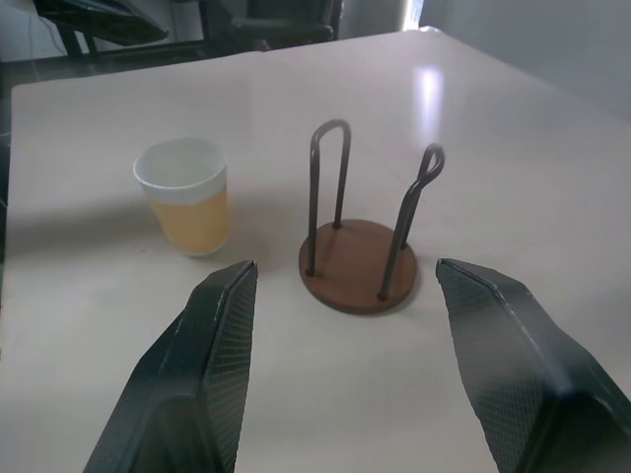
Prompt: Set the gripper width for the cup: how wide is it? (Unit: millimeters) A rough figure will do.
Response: 66

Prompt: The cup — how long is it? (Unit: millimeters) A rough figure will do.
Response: 102

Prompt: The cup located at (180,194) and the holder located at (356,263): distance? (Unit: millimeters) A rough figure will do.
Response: 156

